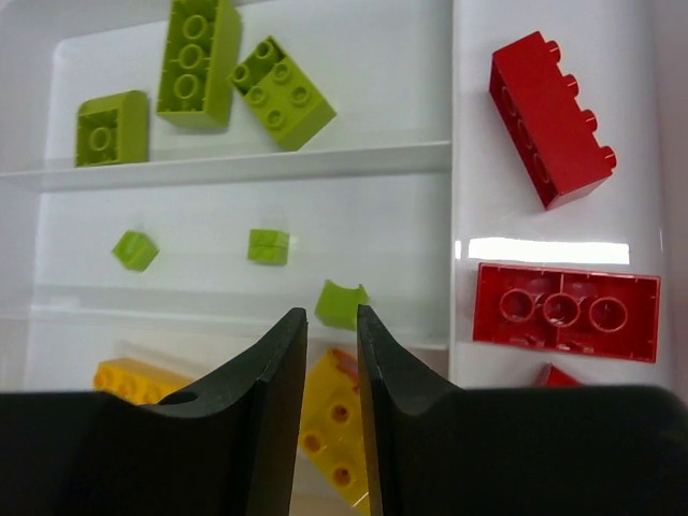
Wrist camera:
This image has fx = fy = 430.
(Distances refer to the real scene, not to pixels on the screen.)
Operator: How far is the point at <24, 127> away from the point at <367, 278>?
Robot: 9.2 in
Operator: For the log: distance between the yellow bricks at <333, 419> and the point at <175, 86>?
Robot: 7.1 in
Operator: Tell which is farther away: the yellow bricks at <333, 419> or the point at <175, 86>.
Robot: The point at <175, 86>
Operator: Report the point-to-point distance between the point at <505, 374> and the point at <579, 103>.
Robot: 4.9 in
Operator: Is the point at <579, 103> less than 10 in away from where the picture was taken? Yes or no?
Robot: Yes
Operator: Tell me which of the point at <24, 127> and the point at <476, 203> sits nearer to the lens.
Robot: The point at <476, 203>
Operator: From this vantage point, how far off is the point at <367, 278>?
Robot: 8.0 in
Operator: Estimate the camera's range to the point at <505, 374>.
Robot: 7.3 in
